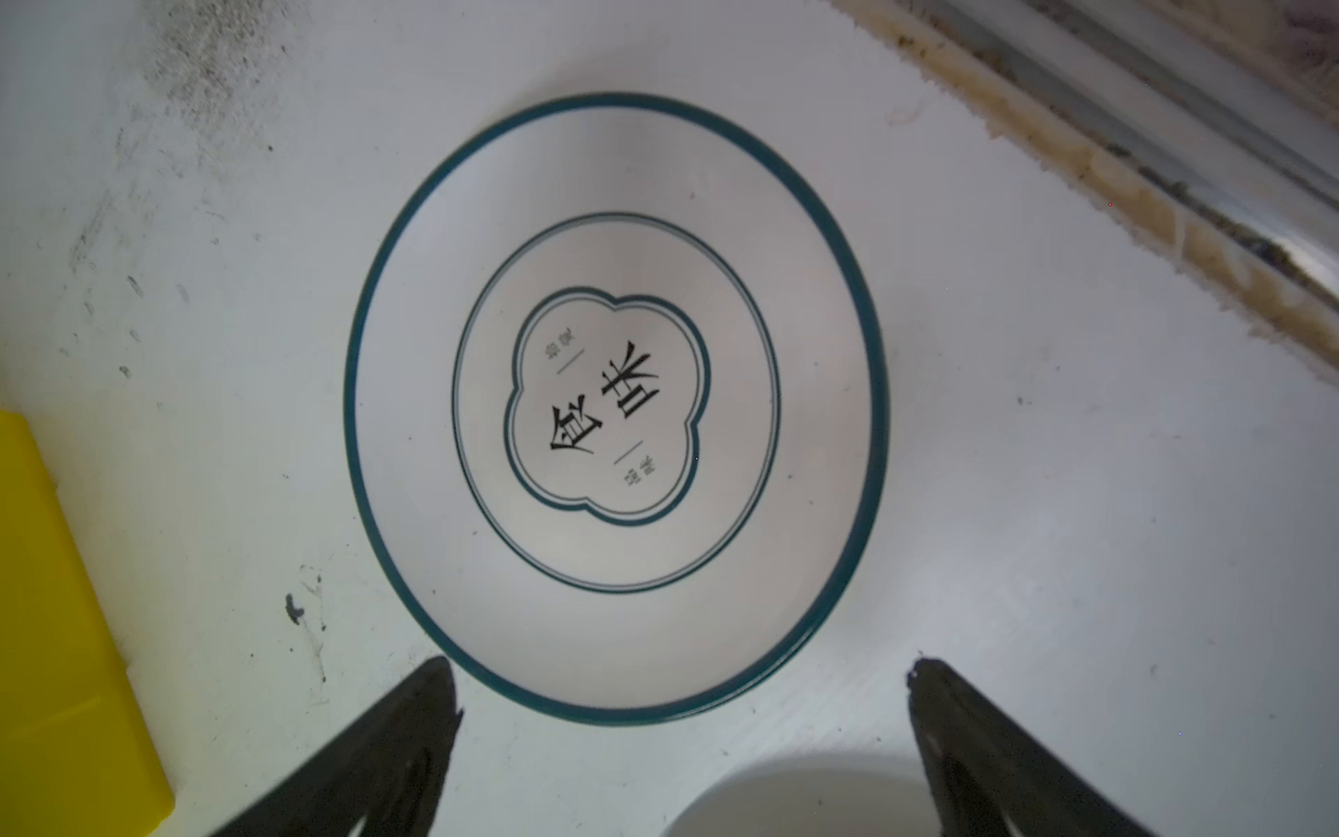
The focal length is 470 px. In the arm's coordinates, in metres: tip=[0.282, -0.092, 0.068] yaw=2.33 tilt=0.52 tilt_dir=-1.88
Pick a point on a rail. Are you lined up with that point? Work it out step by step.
Rail: at (1194, 182)
Going straight down, the gripper lands at: (723, 575)
Offset right in the picture ≈ 0.132 m
Offset up in the picture ≈ 0.110 m
Picture right, in the arm's axes = (cos(yaw), sin(yaw)) = (cos(2.33), sin(2.33)) = (-0.688, 0.725)
Picture up, in the arm's axes = (-sin(yaw), cos(yaw)) = (-0.725, -0.688)
Move = offset right × picture right + offset up × picture up = 0.132 × (-0.688, 0.725) + 0.110 × (-0.725, -0.688) = (-0.171, 0.020) m
New position = tip + move = (0.282, -0.092) + (-0.171, 0.020) = (0.111, -0.072) m
Length of the move = √((-0.171)² + 0.020²) = 0.172 m
Lined up (within 0.02 m)? 0.172 ≥ 0.02, so no
